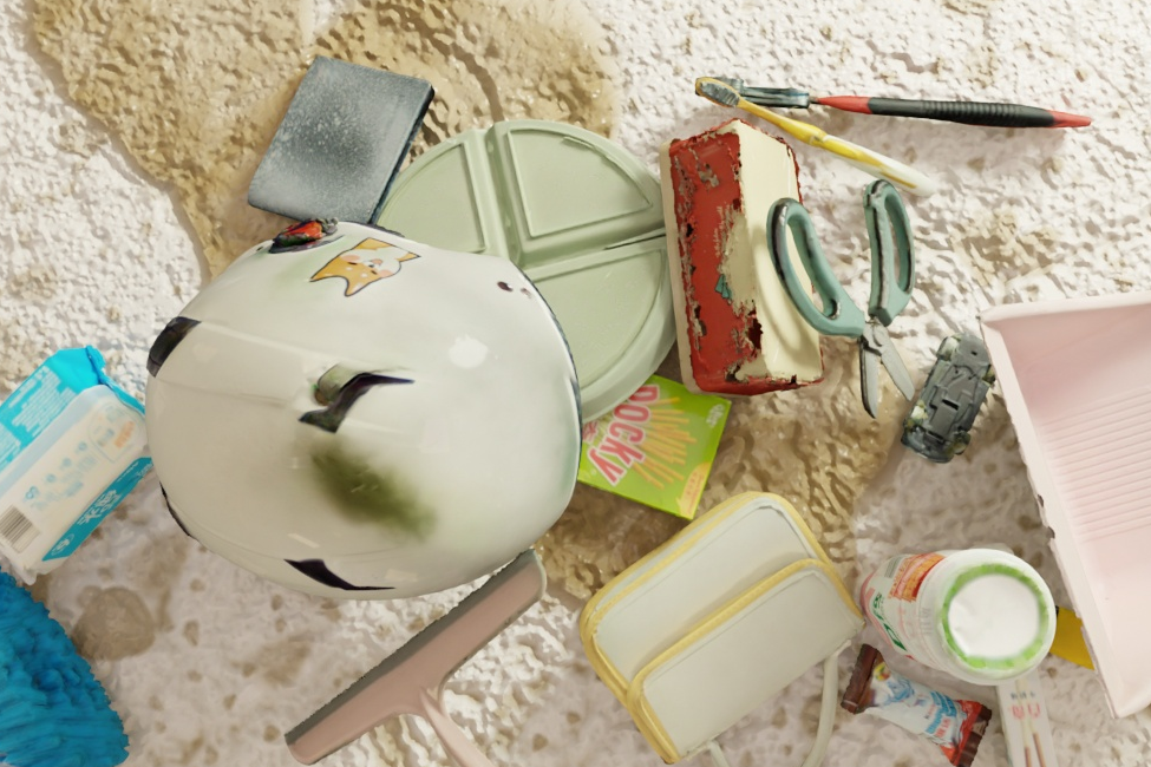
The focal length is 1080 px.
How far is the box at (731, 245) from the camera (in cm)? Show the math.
Edge pixels: (726, 121), (756, 395)
Physical span ~ 17.6 cm
Apparent span = sqrt((756 - 726)**2 + (395 - 121)**2) = 276 px
Distance from the camera = focal length * physical span / apparent span = 1080 * 17.6 / 276 = 68.9 cm
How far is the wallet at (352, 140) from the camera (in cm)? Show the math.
Edge pixels: (376, 69), (303, 221)
Physical span ~ 11.5 cm
Apparent span = sqrt((376 - 303)**2 + (221 - 69)**2) = 169 px
Distance from the camera = focal length * physical span / apparent span = 1080 * 11.5 / 169 = 73.5 cm
